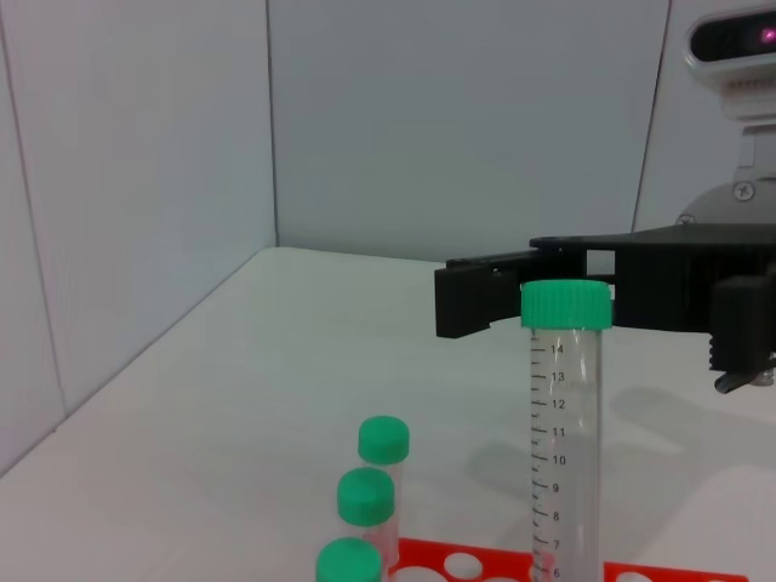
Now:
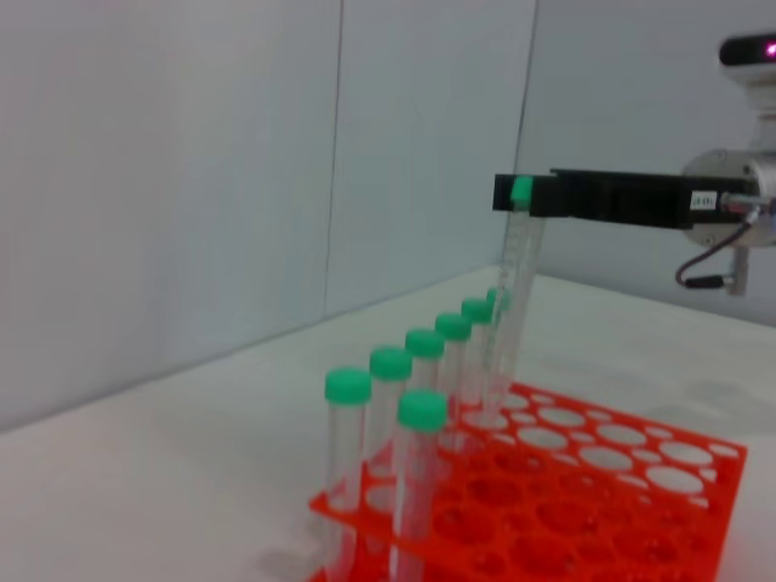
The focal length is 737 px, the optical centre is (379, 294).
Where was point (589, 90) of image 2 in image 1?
[349, 16]
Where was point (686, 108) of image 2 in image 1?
[469, 34]
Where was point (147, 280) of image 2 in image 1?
out of view
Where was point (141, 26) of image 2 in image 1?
out of view
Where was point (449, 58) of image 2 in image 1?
out of view
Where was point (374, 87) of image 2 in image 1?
[63, 59]
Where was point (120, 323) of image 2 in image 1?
out of view
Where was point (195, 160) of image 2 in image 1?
out of view
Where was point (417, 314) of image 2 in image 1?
[197, 365]
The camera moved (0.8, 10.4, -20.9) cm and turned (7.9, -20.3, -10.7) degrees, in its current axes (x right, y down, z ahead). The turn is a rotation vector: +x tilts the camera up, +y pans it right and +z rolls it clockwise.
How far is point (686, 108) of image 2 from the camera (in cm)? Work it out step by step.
In image 1: (469, 34)
Lens distortion: small
Corrected for the turn = (469, 34) rotated by (-7.9, 20.3, 10.7) degrees = (792, 168)
Parallax in x = 792 − 686 = 106 px
Pixels from centre = 792 − 379 = 413 px
Depth = (focal length × move right − pixels from centre × move ahead) ÷ parallax = (737 × 0.8 − 413 × (-20.9)) ÷ 106 = (589.6 − (-8631.7)) ÷ 106 = 9221.3 ÷ 106 = 87.0 cm
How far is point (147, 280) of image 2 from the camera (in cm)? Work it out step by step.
In image 1: out of view, so can't triangulate
Estimated depth ≈ 54.9 cm
